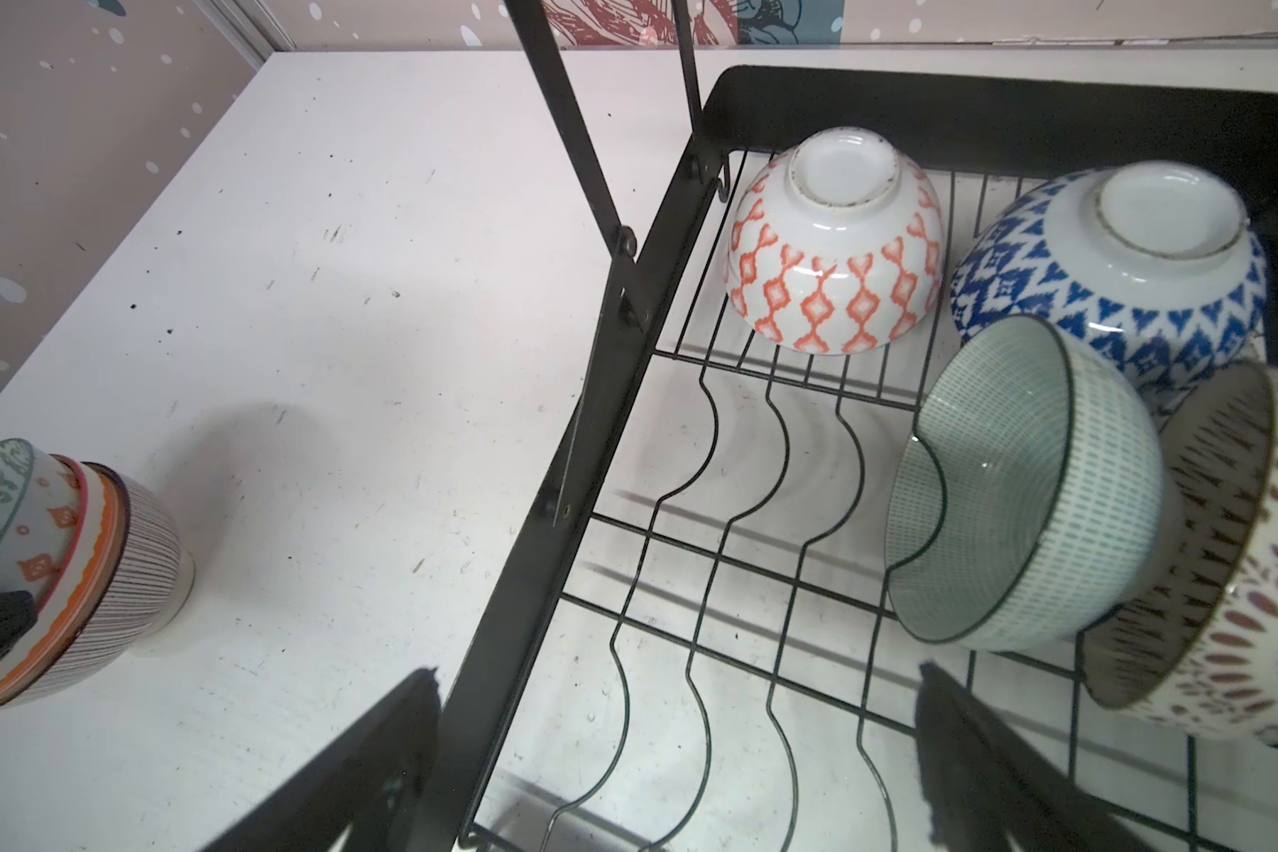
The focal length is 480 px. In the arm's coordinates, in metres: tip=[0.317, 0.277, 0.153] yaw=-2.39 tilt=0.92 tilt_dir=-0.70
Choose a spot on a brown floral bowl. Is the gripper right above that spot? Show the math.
Brown floral bowl: at (1232, 652)
Going straight down, the gripper lands at: (729, 679)
Offset right in the image ≈ 0.128 m
Offset up in the image ≈ 0.009 m
Image right, in the arm's axes = (cos(yaw), sin(yaw)) = (cos(-2.39), sin(-2.39)) = (-0.731, -0.683)
Image up, in the arm's axes = (-sin(yaw), cos(yaw)) = (0.683, -0.731)
Move = offset right · image right + offset up · image up = 0.128 · (-0.731, -0.683) + 0.009 · (0.683, -0.731) = (-0.087, -0.094) m
Target = tip + move = (0.317, 0.277) + (-0.087, -0.094) = (0.230, 0.183) m
Length of the move = √((-0.087)² + (-0.094)²) = 0.128 m
Lined up (within 0.02 m)? 0.128 ≥ 0.02, so no
